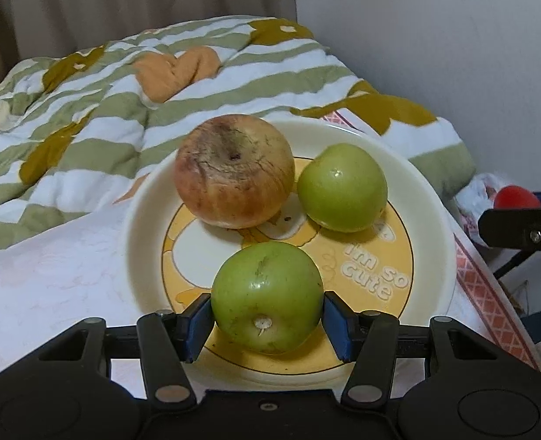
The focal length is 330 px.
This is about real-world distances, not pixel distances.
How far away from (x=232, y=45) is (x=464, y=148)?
2.087ft

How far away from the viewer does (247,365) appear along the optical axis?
0.148 m

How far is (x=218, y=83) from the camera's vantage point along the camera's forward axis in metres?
0.690

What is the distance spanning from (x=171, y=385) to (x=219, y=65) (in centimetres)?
78.6

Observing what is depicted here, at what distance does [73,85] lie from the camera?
0.736 metres

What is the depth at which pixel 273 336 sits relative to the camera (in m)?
0.127

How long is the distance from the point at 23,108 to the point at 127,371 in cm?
92.5

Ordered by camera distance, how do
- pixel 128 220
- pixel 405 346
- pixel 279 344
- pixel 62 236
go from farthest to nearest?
pixel 62 236
pixel 128 220
pixel 279 344
pixel 405 346

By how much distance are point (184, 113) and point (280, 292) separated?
599 millimetres

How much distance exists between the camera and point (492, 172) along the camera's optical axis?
588 mm

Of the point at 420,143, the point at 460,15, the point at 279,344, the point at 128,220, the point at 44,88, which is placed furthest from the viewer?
the point at 44,88

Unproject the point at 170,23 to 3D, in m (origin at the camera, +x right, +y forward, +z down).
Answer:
(-0.393, 1.077, -0.776)

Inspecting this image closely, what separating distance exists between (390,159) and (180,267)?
0.531 ft

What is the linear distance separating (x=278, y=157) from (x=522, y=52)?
0.572 m

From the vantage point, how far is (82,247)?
0.705ft

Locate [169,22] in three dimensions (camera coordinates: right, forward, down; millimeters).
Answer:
(-396, 1073, -778)

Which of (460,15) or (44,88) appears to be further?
(44,88)

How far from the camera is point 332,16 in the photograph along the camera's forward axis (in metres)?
0.898

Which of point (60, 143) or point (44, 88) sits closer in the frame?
point (60, 143)

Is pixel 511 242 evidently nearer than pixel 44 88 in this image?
Yes

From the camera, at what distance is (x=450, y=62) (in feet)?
1.903

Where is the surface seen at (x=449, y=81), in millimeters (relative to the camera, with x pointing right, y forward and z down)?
(402, 607, -313)

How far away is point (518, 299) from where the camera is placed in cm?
58.8
